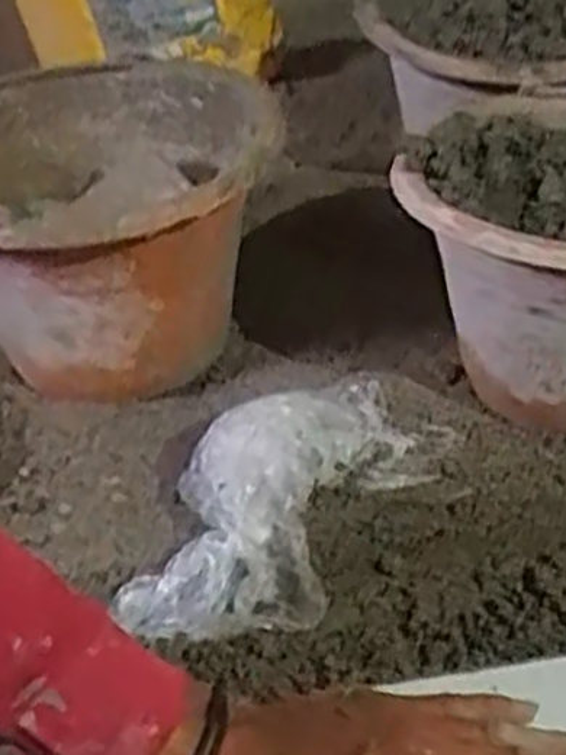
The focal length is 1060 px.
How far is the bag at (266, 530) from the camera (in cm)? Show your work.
Edges: (377, 380), (168, 639)
Real size: about 19.8 cm
Size in pixels = sqrt((377 - 168)^2 + (639 - 380)^2) = 333 px
Depth = focal length * real size / size in pixels = 1060 * 19.8 / 333 = 63.0 cm
